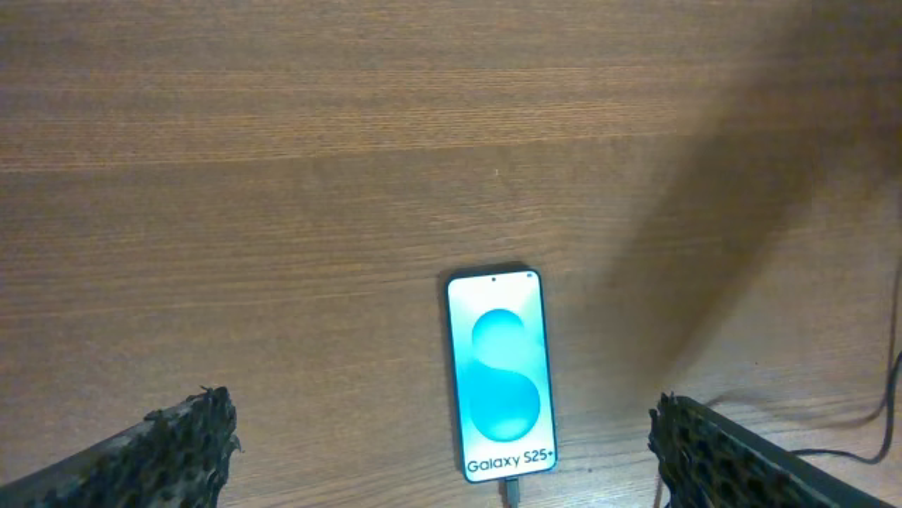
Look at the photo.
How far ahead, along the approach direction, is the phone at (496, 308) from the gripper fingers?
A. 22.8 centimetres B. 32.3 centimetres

A. 22.8 centimetres

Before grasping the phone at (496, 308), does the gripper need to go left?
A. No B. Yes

A. No

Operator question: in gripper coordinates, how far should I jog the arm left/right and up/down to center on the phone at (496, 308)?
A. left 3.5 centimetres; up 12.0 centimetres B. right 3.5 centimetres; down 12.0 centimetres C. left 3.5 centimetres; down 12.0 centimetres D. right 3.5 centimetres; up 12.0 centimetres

B. right 3.5 centimetres; down 12.0 centimetres

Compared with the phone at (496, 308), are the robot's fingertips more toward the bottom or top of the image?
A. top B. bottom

B. bottom

